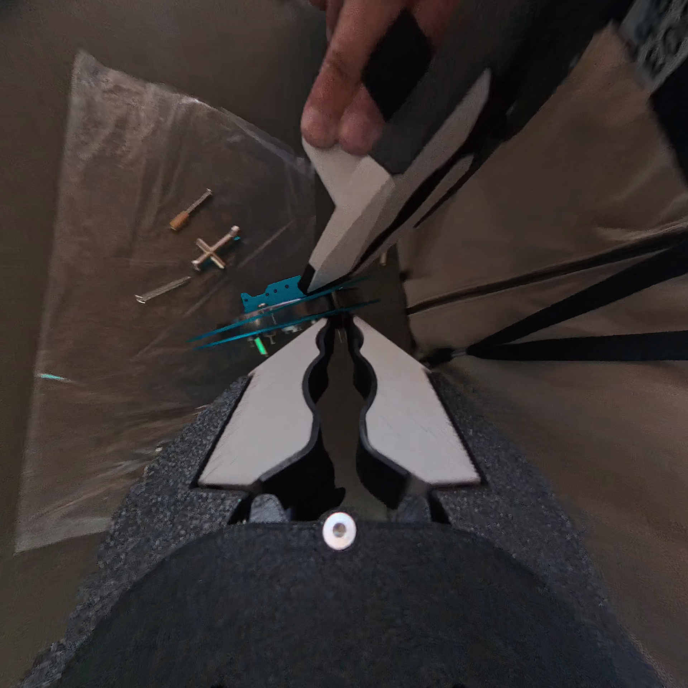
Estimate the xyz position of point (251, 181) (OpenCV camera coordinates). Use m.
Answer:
(-0.078, -0.137, 0.242)

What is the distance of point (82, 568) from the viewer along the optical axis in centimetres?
17.7

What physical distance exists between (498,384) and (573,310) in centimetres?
8.8

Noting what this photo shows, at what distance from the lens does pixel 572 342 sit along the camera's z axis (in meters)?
0.195

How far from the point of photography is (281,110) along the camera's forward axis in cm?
25.9

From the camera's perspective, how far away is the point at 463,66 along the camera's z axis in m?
0.082

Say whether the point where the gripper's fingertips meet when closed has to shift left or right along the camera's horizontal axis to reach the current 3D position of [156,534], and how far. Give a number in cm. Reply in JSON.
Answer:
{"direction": "left", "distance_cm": 3.5}

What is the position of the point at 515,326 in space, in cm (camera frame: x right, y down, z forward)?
(13.3, -1.4, 22.3)

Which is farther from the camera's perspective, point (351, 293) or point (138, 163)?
point (138, 163)

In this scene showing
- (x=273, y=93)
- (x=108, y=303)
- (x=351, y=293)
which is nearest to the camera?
(x=351, y=293)

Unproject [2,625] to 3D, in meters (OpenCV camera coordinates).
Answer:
(-0.190, 0.157, 0.161)

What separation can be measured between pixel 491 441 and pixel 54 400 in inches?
9.40

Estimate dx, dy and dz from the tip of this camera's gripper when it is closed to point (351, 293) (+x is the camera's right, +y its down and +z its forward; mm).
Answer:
(4, -14, 13)

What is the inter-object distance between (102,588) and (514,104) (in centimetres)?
18.5

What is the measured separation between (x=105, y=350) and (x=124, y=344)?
0.011 metres

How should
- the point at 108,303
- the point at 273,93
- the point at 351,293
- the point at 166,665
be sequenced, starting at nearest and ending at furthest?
the point at 166,665 < the point at 351,293 < the point at 108,303 < the point at 273,93

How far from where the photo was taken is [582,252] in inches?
7.43

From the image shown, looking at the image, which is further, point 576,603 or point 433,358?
point 433,358

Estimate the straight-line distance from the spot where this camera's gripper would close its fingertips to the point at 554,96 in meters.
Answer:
0.194

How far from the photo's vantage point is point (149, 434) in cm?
19.8

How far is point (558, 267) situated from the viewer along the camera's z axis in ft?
0.661

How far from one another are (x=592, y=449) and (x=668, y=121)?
18.4 cm

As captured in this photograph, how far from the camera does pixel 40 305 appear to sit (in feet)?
0.581

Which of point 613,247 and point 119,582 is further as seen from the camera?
point 613,247

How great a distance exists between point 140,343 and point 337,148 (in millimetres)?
178

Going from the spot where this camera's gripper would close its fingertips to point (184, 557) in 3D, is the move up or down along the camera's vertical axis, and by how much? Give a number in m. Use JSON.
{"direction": "down", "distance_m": 0.050}

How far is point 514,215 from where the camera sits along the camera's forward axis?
0.215 metres
